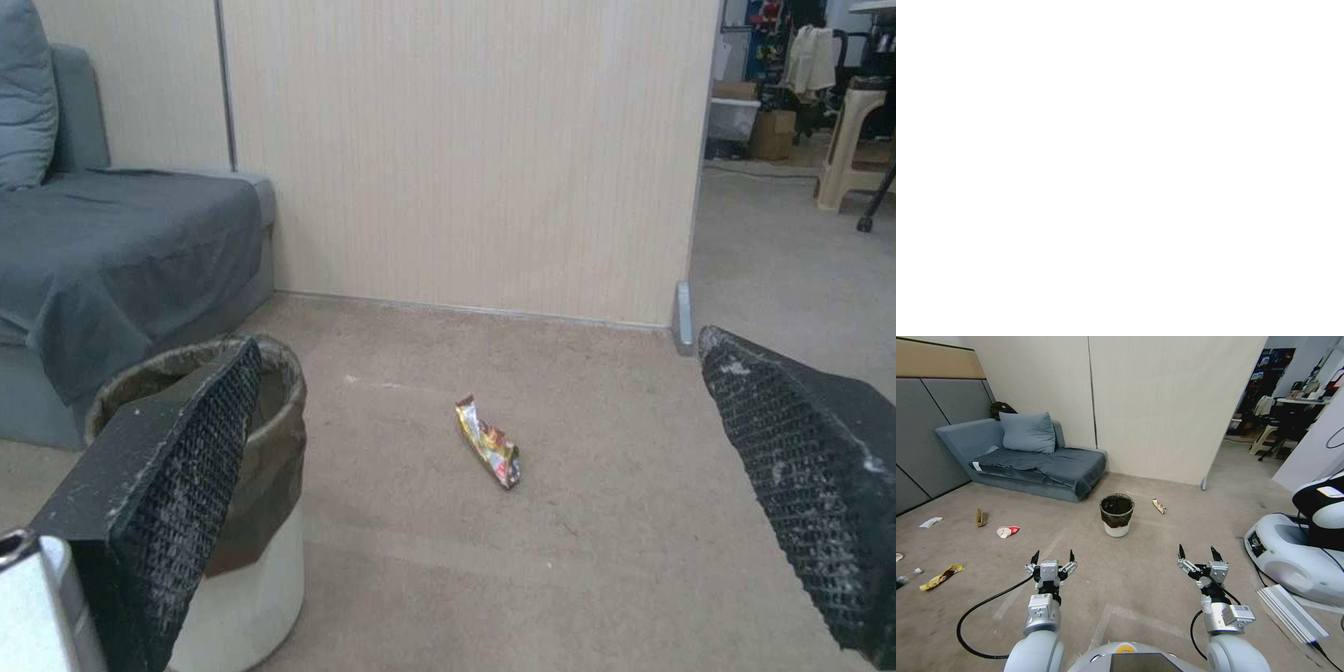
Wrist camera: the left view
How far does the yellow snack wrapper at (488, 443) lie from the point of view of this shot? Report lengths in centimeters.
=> 101.9 centimeters
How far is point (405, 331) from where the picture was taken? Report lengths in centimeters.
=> 146.1 centimeters
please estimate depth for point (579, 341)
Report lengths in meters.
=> 1.439 meters
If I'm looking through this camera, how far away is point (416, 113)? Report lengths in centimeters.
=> 147.0 centimeters
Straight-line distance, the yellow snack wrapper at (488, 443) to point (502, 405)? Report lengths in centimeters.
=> 17.1 centimeters
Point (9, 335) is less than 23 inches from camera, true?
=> nope
